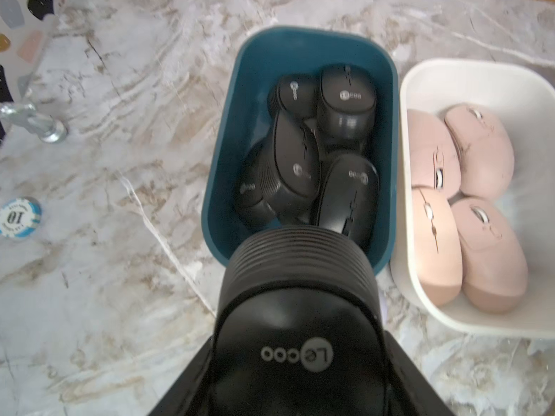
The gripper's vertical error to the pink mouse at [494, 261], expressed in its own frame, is 5.3 cm down.
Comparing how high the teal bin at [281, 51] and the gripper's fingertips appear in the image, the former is higher.
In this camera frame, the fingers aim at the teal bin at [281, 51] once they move up.
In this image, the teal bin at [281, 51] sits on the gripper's left.
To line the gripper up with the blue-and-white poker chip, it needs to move 29.6 cm left.
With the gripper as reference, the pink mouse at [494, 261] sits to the right.
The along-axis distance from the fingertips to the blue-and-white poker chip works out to 16.6 cm.
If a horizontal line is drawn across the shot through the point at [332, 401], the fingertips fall above it.
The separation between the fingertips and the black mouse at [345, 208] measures 14.0 cm.
